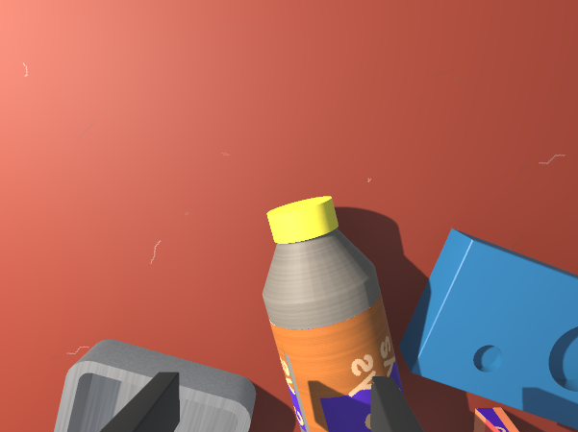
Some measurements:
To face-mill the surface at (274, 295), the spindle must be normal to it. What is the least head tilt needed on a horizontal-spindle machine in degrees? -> 33 degrees
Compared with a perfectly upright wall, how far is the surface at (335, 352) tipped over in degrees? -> 89 degrees
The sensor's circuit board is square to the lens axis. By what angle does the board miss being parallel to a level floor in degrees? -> 10 degrees
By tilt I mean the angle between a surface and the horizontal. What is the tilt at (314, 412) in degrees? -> 33 degrees
